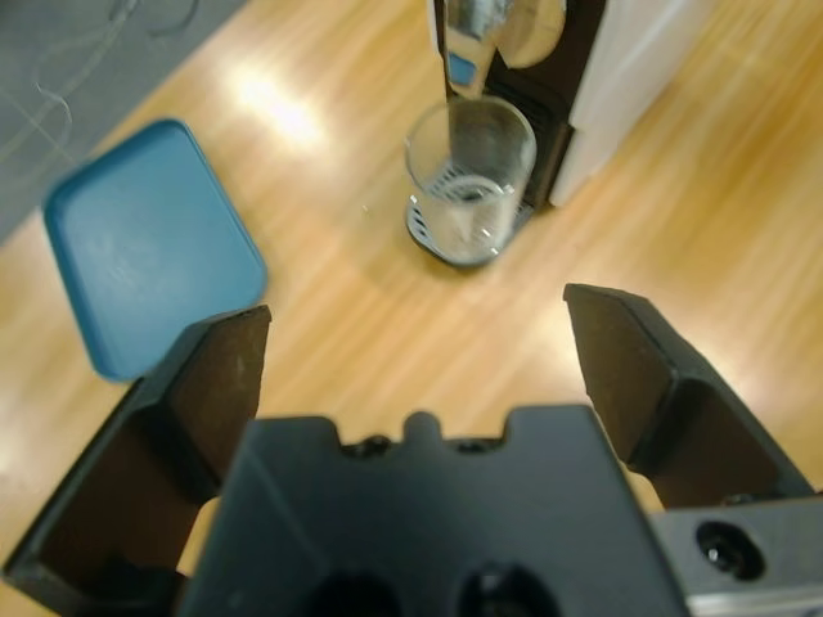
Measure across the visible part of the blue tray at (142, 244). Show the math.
True size ≈ 17.0 cm
Edge pixels: (68, 295), (229, 201)
Size in pixels = √((229 - 68)² + (295 - 201)²) = 186 px
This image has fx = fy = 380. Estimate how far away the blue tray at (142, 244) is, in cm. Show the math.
Distance = focal length · true size / size in pixels = 380 · 17.0 / 186 = 34.7 cm
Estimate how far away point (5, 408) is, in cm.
33.4
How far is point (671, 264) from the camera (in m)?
0.29
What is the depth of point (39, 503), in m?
0.31
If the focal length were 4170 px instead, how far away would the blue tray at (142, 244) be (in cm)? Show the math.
Distance = focal length · true size / size in pixels = 4170 · 17.0 / 186 = 381.1 cm
